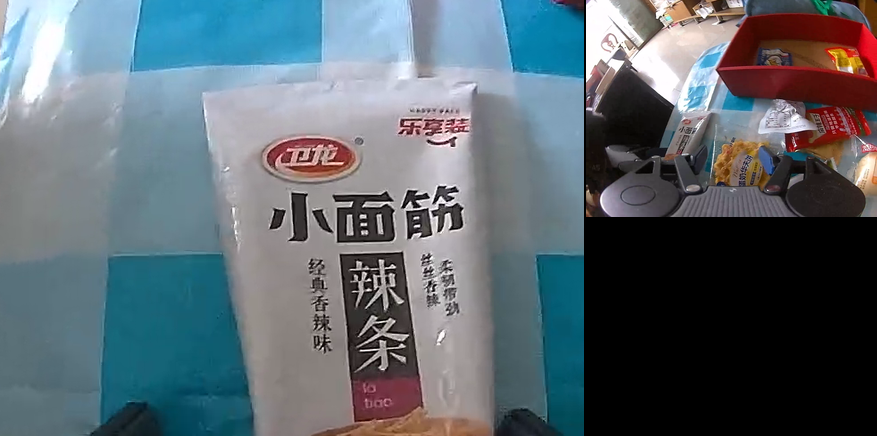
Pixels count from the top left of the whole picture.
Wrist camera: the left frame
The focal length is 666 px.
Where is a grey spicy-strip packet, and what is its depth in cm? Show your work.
Position in the image: (354, 310)
Edge pixels: (242, 346), (491, 325)
Apparent size = sqrt((491 - 242)^2 + (346 - 325)^2) = 250 px
True size ≈ 6.0 cm
Distance from the camera = focal length * true size / apparent size = 666 * 6.0 / 250 = 16.0 cm
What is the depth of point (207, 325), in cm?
16.6
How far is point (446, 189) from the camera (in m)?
0.166
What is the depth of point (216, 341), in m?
0.165
